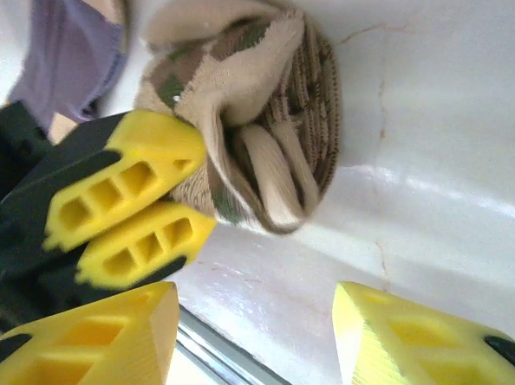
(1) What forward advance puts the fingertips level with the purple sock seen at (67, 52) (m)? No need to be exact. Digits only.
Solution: 0.16
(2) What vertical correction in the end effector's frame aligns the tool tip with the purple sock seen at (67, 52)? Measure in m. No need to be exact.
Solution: up 0.05
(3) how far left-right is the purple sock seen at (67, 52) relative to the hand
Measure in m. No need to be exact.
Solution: left 0.12
